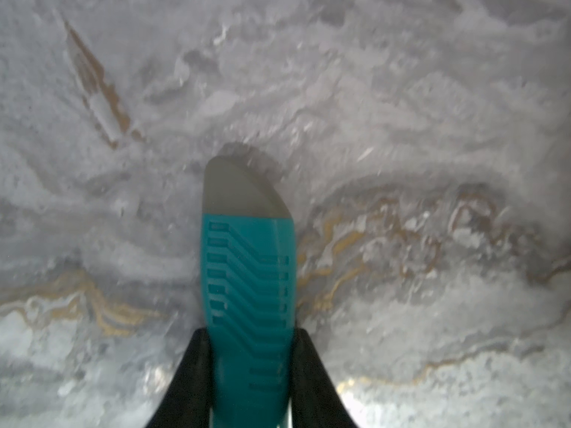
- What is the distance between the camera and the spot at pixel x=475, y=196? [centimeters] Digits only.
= 10.5
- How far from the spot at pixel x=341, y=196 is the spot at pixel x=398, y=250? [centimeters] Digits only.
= 2.9
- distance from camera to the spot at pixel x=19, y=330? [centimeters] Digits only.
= 8.1
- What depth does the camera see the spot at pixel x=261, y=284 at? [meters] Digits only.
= 0.080
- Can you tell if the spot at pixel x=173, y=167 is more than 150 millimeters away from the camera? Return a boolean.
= False
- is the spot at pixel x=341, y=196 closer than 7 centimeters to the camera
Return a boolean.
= False
